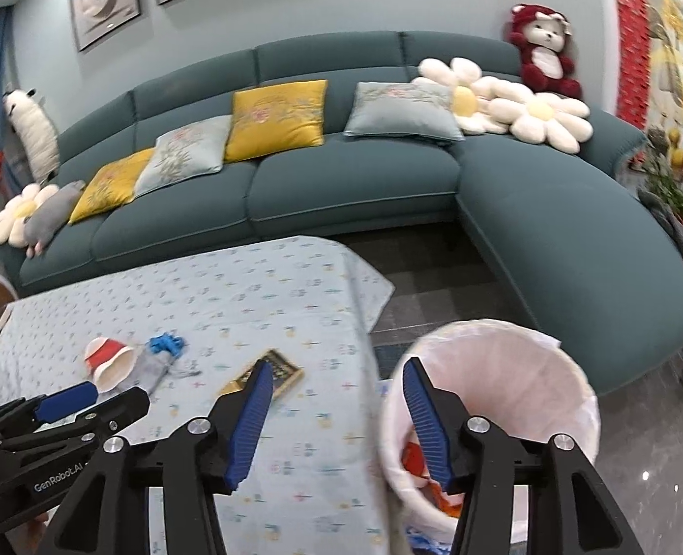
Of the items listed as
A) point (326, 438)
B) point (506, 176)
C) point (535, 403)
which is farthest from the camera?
point (506, 176)

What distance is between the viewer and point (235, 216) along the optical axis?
3.008 feet

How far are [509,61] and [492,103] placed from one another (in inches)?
17.57

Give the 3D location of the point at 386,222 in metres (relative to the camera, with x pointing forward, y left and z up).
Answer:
(1.001, -0.149, 0.182)

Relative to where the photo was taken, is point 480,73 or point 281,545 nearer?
point 281,545

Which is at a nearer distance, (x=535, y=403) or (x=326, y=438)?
(x=326, y=438)

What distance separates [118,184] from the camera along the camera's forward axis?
101.4 cm

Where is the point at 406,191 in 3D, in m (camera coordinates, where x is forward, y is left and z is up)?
(0.911, -0.203, 0.268)

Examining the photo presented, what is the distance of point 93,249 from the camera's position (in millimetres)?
908

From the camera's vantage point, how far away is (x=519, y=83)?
1.186 m

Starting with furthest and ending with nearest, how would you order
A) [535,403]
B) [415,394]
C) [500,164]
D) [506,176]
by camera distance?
1. [500,164]
2. [506,176]
3. [535,403]
4. [415,394]

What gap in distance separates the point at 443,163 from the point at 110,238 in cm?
122.3

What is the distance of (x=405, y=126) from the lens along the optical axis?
96.9 centimetres

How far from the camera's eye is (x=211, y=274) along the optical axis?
51.3 centimetres

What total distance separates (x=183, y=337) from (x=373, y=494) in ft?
1.110

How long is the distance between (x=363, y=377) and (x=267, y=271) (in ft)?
0.827

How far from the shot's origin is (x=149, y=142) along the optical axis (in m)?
1.205

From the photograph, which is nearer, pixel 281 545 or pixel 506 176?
pixel 281 545

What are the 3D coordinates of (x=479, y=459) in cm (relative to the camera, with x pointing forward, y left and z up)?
(6.2, -3.6, -4.6)

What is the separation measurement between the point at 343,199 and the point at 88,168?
147.8 centimetres

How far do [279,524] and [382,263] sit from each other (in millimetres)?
1010

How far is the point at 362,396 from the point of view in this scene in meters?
0.316

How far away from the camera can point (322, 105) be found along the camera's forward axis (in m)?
1.133
